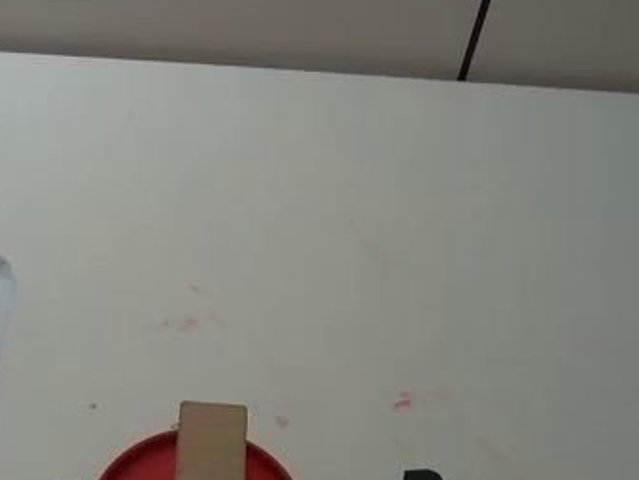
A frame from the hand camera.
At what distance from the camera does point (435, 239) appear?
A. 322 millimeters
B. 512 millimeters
A. 322 millimeters
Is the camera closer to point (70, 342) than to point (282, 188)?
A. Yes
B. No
A. Yes
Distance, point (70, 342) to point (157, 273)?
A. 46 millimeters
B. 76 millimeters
A. 46 millimeters
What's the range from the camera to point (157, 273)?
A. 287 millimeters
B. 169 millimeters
A. 287 millimeters
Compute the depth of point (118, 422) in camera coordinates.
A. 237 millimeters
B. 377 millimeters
A. 237 millimeters
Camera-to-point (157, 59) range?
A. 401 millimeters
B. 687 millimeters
A. 401 millimeters
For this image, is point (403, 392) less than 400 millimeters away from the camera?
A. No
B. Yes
B. Yes
